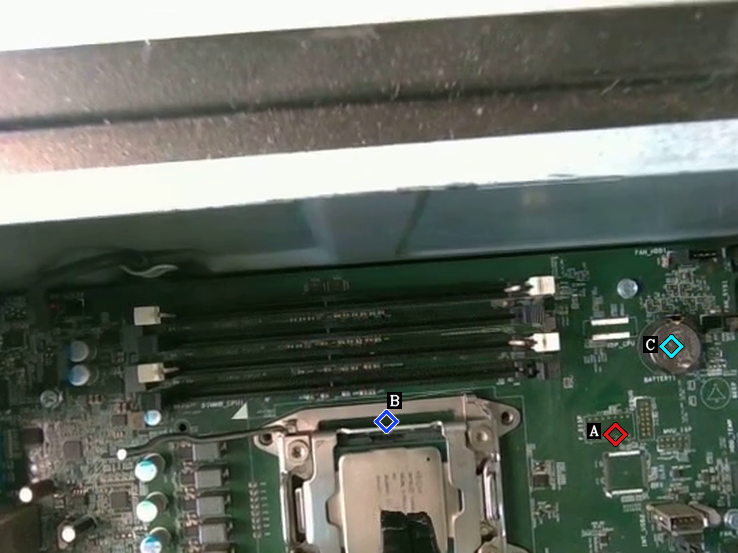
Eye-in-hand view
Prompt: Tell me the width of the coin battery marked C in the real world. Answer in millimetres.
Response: 24 mm

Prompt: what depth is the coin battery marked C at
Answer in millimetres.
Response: 203 mm

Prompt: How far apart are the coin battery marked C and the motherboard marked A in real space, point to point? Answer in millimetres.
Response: 41 mm

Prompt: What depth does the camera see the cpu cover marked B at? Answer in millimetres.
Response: 204 mm

